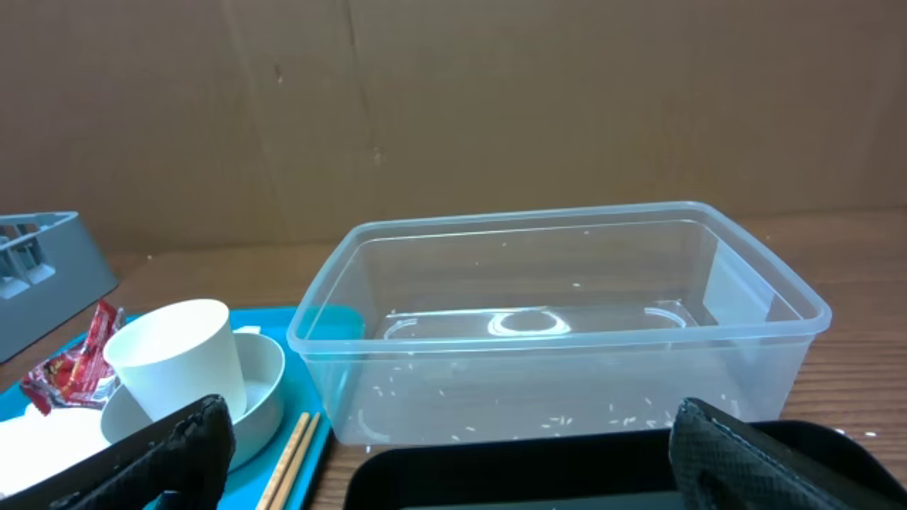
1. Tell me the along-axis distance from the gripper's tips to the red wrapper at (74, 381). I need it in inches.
8.5 in
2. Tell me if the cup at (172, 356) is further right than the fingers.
No
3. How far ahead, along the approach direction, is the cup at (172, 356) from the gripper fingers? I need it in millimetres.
158 mm
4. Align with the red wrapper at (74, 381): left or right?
Left
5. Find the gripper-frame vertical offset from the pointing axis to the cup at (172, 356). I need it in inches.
4.1 in down
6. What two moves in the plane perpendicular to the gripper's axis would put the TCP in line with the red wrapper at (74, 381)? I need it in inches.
12.0 in to the left / 6.9 in down
